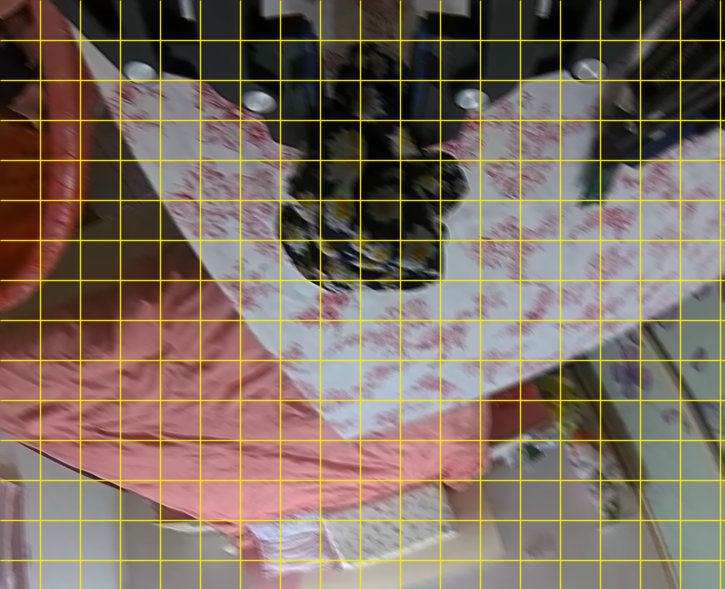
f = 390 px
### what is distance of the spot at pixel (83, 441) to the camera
828 mm.

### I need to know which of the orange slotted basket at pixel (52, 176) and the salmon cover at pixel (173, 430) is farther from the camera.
The salmon cover.

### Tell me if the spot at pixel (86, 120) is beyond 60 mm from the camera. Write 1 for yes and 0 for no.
1

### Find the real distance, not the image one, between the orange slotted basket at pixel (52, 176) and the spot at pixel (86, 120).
32 mm.

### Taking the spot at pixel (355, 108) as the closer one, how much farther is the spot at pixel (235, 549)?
1857 mm.

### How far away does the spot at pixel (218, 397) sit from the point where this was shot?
771 mm.

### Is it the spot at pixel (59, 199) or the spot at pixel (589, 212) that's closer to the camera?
The spot at pixel (59, 199).

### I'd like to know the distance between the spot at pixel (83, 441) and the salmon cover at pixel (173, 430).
309 mm.

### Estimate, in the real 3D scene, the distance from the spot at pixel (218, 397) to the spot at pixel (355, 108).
795 mm.

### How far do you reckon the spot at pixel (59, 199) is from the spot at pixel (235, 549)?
2501 mm.

